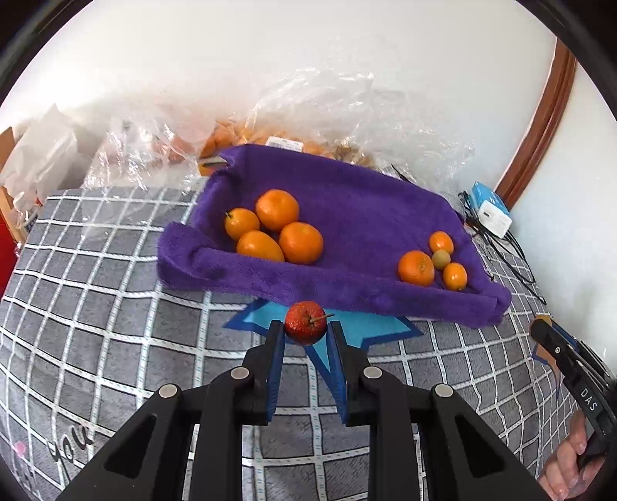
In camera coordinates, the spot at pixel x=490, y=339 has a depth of 21.5cm.
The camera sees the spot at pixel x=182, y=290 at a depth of 17.7cm.
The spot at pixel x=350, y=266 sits 23.2cm from the camera.
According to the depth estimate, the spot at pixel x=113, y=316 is 14.5cm from the camera.
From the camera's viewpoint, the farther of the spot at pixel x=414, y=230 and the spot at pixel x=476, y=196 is the spot at pixel x=476, y=196.
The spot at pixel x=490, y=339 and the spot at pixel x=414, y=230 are 18.2cm apart.
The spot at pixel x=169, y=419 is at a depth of 5.2cm.
